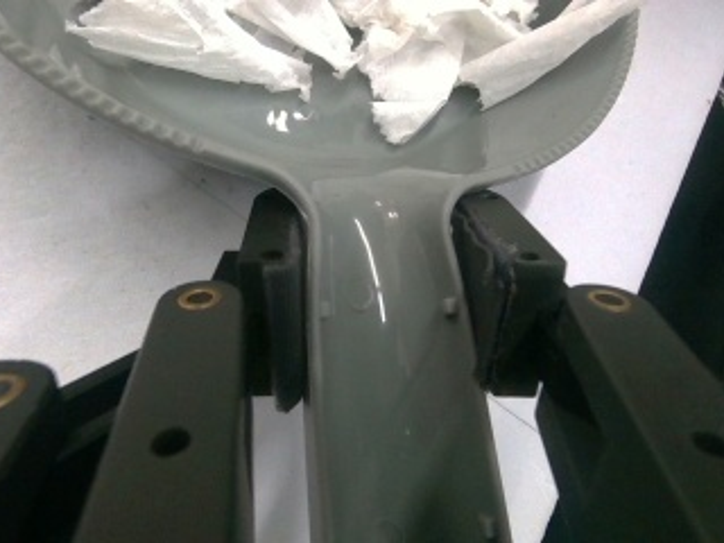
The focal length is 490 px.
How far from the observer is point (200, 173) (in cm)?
11.9

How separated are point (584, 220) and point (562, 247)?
0.014m

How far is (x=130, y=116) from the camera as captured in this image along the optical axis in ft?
0.290

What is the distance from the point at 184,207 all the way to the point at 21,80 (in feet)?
0.150

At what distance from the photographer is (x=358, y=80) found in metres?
0.130

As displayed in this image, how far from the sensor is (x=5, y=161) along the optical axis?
10.5 centimetres

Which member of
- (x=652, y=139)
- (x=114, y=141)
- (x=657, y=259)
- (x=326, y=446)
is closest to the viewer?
(x=326, y=446)

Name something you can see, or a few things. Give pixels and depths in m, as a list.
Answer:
- gray pan (360, 145): 0.126 m

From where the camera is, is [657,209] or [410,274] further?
[657,209]

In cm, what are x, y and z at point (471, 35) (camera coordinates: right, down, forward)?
(2.9, -6.3, 13.1)

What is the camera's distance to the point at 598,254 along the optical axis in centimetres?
15.8

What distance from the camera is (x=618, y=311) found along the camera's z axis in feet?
0.255

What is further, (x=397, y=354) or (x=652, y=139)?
(x=652, y=139)

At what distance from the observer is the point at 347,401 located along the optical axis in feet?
0.274

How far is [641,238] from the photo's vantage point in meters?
0.166

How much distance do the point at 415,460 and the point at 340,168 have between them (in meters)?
0.068

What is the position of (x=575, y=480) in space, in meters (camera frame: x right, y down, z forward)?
(0.031, 0.030, 0.072)

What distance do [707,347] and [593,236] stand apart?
14.5 cm
